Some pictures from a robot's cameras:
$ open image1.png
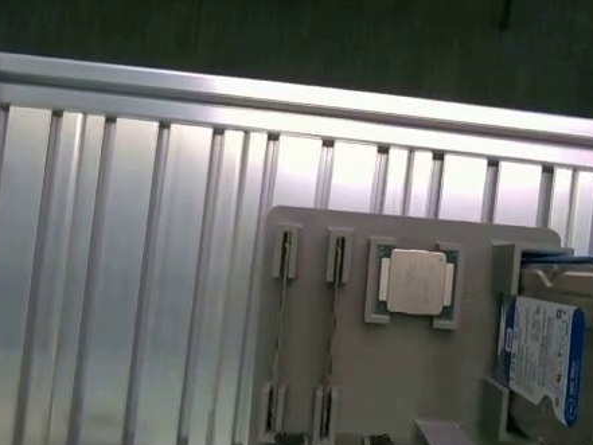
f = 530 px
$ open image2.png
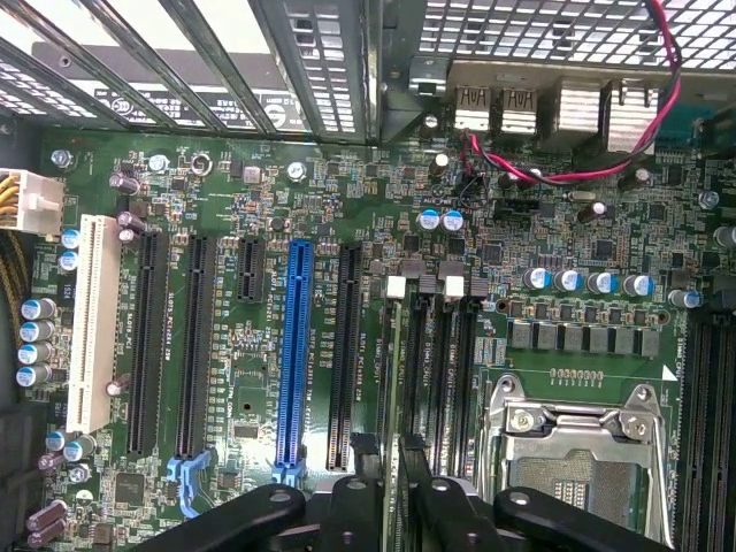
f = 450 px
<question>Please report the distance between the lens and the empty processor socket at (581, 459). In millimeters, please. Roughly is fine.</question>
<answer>183 mm</answer>
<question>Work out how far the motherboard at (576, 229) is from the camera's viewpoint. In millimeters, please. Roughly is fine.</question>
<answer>187 mm</answer>
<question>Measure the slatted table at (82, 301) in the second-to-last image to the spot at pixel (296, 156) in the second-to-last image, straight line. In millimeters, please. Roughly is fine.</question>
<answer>188 mm</answer>
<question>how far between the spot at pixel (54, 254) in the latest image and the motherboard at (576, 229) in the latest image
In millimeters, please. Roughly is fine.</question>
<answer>219 mm</answer>
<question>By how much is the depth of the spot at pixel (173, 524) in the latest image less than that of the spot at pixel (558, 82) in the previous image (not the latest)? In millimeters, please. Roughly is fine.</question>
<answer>1055 mm</answer>
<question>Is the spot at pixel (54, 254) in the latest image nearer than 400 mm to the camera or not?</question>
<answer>yes</answer>
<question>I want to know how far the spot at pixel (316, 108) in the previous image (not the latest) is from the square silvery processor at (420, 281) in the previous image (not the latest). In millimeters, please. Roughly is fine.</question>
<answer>145 mm</answer>
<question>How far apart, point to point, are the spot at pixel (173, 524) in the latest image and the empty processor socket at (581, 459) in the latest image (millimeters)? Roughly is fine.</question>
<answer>171 mm</answer>
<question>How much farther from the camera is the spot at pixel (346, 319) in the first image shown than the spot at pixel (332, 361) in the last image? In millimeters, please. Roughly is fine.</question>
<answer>181 mm</answer>
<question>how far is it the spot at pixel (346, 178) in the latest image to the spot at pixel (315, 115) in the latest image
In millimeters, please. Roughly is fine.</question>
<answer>34 mm</answer>
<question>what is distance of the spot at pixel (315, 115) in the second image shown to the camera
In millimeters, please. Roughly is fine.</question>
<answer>161 mm</answer>
